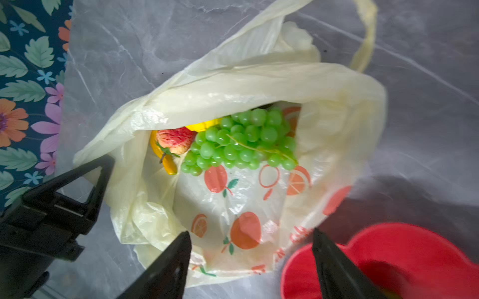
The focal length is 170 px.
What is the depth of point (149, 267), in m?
0.069
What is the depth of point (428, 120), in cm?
18.1
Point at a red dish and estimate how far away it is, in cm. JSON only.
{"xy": [410, 261], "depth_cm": 16.9}
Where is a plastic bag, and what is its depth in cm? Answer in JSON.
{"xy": [248, 221], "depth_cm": 23.6}
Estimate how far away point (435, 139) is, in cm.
17.8
